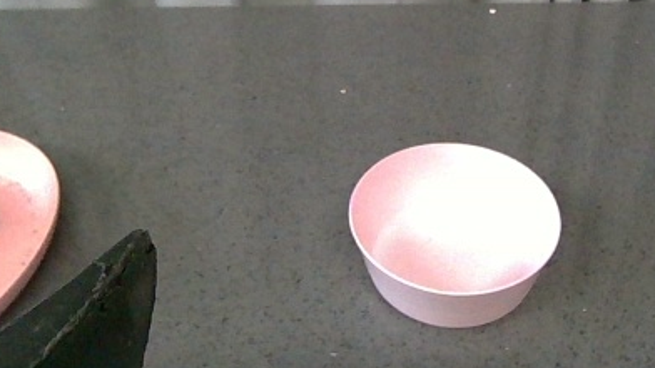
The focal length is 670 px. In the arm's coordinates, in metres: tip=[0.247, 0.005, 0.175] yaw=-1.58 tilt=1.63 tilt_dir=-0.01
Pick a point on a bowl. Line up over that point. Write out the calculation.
Bowl: pixel (455, 226)
Going straight down, the gripper lands: below the image
Gap right in the image: about 0.035 m
Gap up in the image: about 0.277 m
Image right, in the arm's axes = (cos(yaw), sin(yaw)) = (cos(-1.58), sin(-1.58)) = (-0.009, -1.000)
Image up, in the arm's axes = (-sin(yaw), cos(yaw)) = (1.000, -0.009)
Move = gap right * image right + gap up * image up = 0.035 * (-0.009, -1.000) + 0.277 * (1.000, -0.009) = (0.277, -0.037) m
Goal = tip + move = (0.247, 0.005) + (0.277, -0.037) = (0.524, -0.032) m
Length of the move = sqrt(0.277^2 + (-0.037)^2) = 0.279 m
Lined up already (within 0.02 m)? 0.279 >= 0.02, so no
